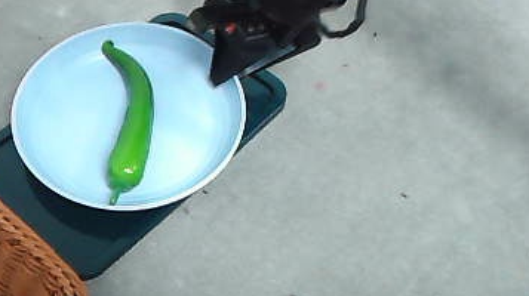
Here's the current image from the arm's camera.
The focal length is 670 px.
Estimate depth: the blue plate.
around 609 mm
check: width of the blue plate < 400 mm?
yes
